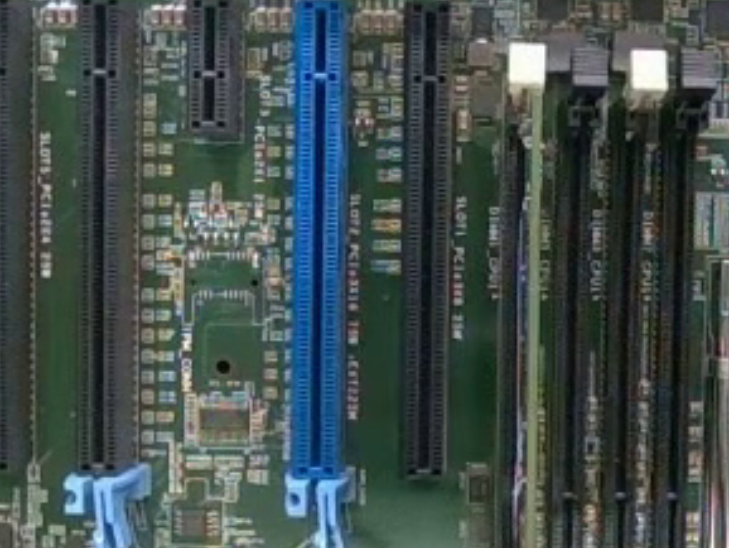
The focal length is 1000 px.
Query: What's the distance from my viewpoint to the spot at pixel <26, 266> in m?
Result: Approximately 0.201 m
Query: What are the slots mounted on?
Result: They are mounted on a green circuit board.
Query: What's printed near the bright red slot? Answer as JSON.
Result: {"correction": "There is no bright red slot; the brightly coloured slot is blue", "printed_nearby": "white text starting with SLOT"}
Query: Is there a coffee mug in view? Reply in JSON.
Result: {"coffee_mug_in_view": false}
